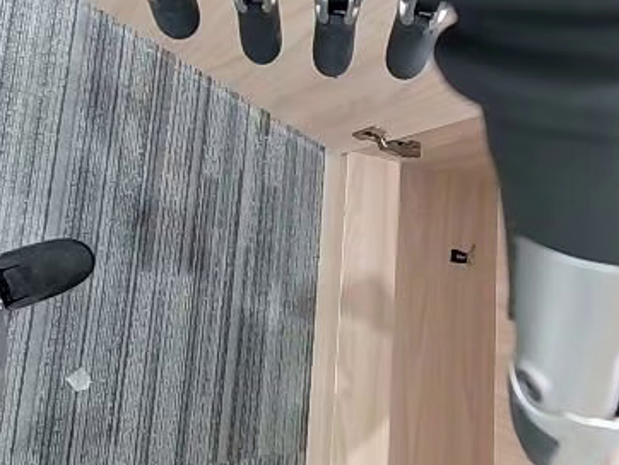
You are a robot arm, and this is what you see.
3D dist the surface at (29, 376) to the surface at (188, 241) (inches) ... 9.2
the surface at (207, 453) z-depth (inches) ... 28.1
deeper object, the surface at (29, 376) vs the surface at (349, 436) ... surface at (349, 436)
